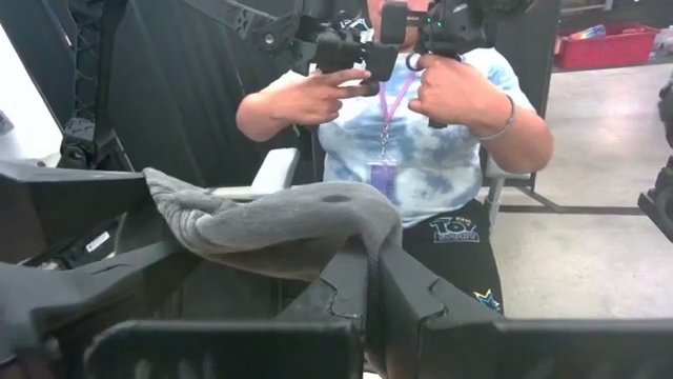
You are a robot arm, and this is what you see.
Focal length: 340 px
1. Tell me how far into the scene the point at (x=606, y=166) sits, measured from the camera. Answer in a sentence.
The point at (x=606, y=166) has a depth from the camera of 199 cm.
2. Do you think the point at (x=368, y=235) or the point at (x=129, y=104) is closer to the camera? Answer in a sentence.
Between the point at (x=368, y=235) and the point at (x=129, y=104), the one that comes first in depth is the point at (x=368, y=235).
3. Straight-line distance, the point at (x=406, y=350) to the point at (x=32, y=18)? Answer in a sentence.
The 3D distance between the point at (x=406, y=350) and the point at (x=32, y=18) comes to 299 cm.
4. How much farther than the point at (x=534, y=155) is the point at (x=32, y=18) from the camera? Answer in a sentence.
The point at (x=32, y=18) is more remote from the camera than the point at (x=534, y=155) by 152 cm.
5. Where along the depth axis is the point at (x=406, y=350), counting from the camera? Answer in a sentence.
Measured from the camera, the point at (x=406, y=350) is 7 cm away.
